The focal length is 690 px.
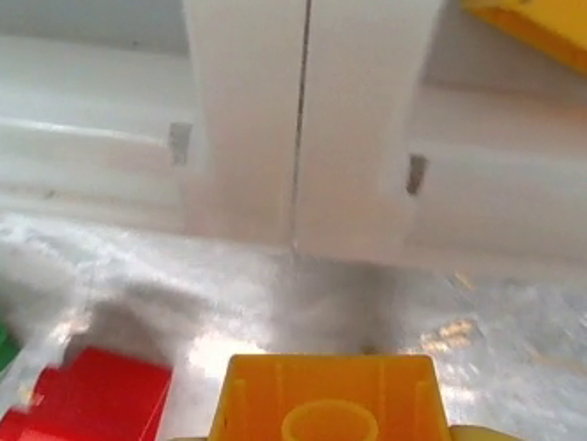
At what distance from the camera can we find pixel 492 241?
9.5 centimetres

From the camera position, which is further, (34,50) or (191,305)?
(191,305)

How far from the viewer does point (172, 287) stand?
14.2 cm

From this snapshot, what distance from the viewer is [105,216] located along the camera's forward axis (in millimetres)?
104

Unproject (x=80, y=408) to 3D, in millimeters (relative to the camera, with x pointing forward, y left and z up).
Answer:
(123, 37, -33)

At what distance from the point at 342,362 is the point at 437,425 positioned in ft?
0.068

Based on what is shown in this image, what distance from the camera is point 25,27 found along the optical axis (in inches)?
5.00

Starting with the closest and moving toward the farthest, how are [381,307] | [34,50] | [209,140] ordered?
1. [209,140]
2. [34,50]
3. [381,307]

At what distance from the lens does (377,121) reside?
68 mm

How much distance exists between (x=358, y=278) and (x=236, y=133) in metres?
0.070

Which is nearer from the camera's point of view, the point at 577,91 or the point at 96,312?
the point at 577,91

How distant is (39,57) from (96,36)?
0.027m

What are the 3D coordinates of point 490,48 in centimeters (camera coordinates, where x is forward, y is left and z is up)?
(12.3, -3.6, 3.1)

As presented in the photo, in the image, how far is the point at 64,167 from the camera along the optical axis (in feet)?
0.311

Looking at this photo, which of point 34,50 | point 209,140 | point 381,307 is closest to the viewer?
point 209,140

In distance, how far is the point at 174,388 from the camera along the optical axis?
148mm

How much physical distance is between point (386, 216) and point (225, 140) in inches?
0.96

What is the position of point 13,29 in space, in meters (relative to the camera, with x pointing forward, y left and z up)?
(0.127, 0.051, 0.035)

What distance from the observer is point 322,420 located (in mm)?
101

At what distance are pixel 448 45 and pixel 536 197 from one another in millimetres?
48

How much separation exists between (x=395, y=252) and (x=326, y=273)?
0.041 meters

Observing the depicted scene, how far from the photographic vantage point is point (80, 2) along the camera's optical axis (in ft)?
0.411

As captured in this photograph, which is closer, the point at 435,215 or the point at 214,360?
the point at 435,215
